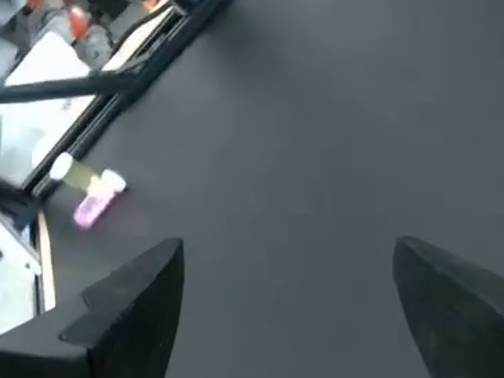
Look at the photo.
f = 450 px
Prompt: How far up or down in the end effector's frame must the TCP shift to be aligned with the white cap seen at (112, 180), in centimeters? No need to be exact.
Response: Down 12cm.

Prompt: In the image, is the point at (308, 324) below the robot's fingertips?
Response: Yes.

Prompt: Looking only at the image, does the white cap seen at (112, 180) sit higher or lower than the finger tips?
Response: Higher.

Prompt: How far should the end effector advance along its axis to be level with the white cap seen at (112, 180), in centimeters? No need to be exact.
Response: 35cm.

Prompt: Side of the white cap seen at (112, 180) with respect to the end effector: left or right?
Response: Left.

